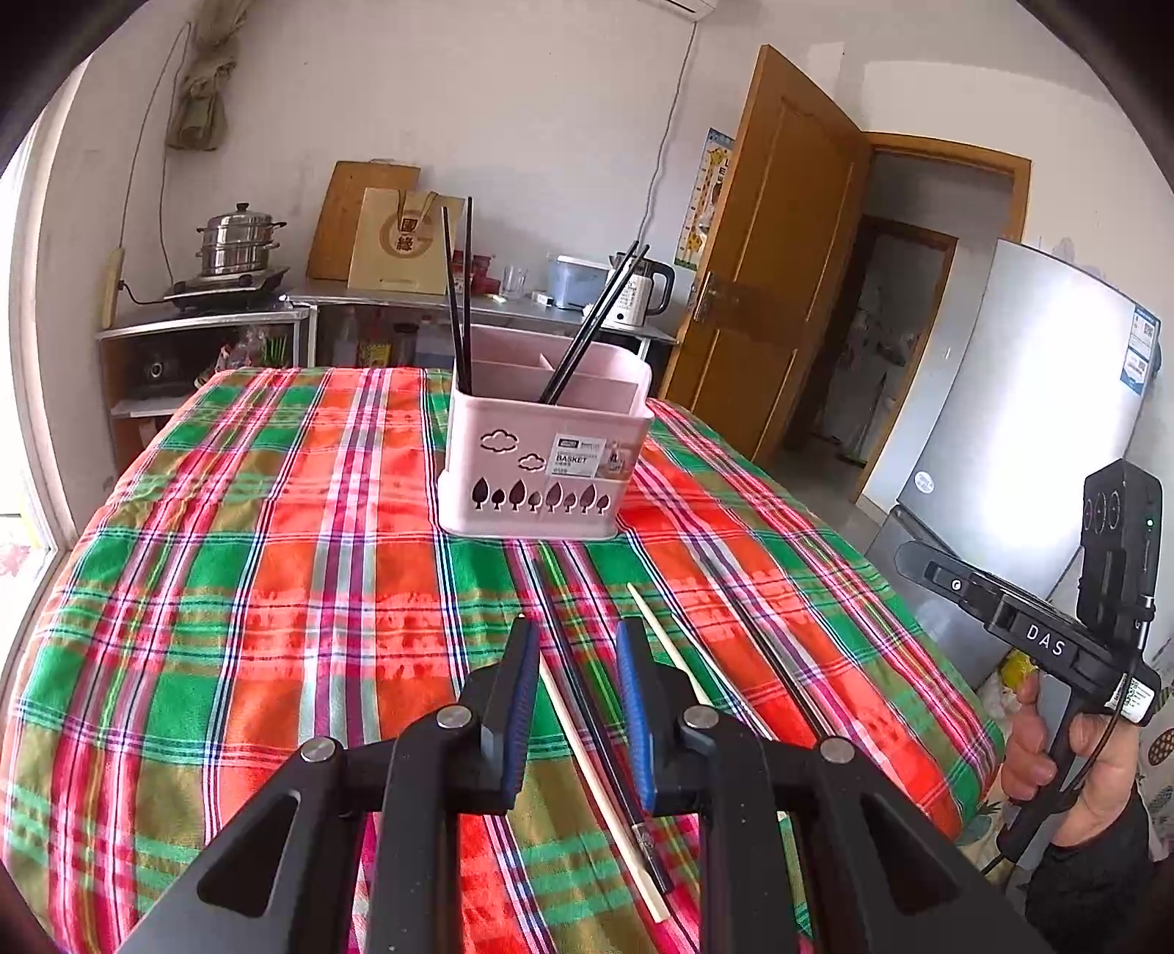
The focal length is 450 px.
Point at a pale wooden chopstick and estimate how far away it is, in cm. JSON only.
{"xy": [602, 793], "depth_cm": 18.8}
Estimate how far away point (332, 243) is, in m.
1.13
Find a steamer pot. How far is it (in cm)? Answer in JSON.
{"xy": [239, 243], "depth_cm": 81.8}
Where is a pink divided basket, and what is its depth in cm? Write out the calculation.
Position in the image: (547, 456)
Endpoints: (448, 427), (639, 451)
Size in pixels = √((639 − 448)² + (451 − 427)²) = 193 px
True size ≈ 14.0 cm
Depth = focal length × true size ÷ size in pixels = 450 × 14.0 ÷ 193 = 32.6 cm
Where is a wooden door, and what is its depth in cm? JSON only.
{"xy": [771, 250], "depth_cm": 132.5}
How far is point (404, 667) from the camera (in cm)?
22.3
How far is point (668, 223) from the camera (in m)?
1.56
